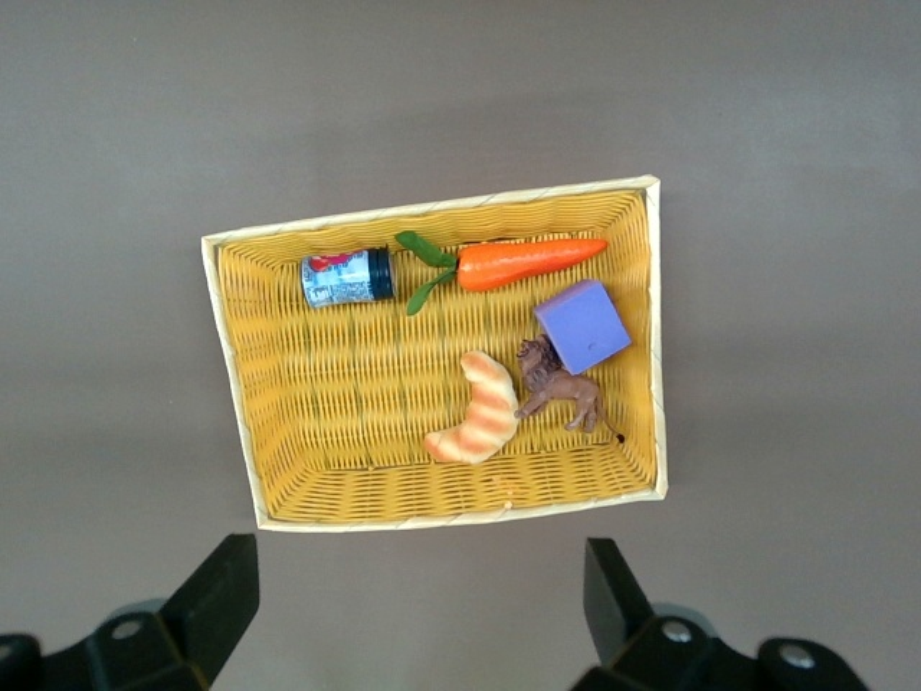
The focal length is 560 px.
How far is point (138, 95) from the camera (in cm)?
50.6
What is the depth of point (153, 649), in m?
0.10
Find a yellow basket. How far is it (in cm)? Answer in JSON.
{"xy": [340, 387], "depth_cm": 55.7}
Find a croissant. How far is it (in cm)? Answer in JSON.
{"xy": [491, 423], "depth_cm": 52.6}
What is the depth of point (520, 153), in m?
0.52
